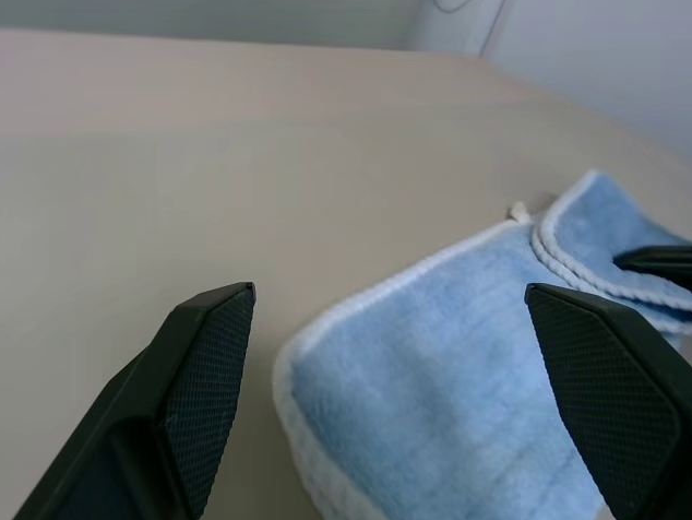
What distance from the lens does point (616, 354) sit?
0.069m

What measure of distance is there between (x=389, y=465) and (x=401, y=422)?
0.018 metres

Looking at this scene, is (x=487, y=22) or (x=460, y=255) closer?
(x=460, y=255)

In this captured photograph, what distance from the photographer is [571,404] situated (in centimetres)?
8.3

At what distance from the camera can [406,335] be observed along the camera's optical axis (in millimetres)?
189

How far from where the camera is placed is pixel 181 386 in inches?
2.48

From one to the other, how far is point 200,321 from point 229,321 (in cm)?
1.2

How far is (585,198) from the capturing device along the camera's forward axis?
0.321 m

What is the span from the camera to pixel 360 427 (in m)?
0.147

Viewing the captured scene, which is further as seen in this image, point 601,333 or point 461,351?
point 461,351

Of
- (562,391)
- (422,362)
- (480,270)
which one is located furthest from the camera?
(480,270)

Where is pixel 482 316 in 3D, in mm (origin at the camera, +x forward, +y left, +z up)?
(214, -68, -28)

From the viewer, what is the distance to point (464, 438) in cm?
15.6

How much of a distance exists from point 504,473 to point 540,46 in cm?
91.8

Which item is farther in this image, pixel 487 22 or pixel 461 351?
pixel 487 22

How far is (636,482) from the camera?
0.064 meters

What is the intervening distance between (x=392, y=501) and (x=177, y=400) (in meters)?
0.096

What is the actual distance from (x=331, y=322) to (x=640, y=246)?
25.6cm

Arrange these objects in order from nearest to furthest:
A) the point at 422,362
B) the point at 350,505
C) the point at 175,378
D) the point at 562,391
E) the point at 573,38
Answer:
the point at 175,378, the point at 562,391, the point at 350,505, the point at 422,362, the point at 573,38

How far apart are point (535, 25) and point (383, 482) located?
3.130ft

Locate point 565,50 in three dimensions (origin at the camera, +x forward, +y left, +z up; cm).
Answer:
(83.4, -43.1, 41.0)

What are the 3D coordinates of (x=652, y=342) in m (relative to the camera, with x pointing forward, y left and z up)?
(0.068, -0.049, -0.013)

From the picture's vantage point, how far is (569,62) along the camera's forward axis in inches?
32.98
